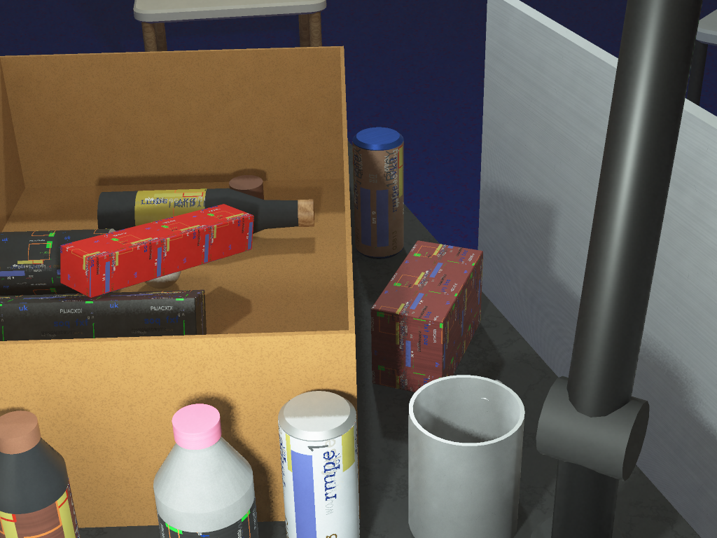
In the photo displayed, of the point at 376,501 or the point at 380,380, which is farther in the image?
the point at 380,380

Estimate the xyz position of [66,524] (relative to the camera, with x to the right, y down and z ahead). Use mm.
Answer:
(-203, 177, 769)

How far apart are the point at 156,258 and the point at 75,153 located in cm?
37.1

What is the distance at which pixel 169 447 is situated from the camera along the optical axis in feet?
2.654

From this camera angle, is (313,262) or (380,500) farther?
(313,262)

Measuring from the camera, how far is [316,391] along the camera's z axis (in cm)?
76.5

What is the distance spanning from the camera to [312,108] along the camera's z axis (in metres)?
1.314

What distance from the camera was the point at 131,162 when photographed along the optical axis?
1.343 metres

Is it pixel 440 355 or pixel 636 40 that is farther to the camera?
pixel 440 355

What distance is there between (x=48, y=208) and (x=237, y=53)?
0.947 feet

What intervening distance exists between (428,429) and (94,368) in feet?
0.824

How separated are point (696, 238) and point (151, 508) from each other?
2.287 ft

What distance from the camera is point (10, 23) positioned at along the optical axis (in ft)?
12.868

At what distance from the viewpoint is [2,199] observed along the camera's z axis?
126.5 centimetres

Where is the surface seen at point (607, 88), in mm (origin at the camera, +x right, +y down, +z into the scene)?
(304, -220, 1349)

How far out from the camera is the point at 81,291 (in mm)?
983

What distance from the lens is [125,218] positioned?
1185mm

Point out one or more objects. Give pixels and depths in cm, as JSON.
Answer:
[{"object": "can", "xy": [379, 192], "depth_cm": 114.8}, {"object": "bottle", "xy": [204, 482], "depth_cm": 69.3}]
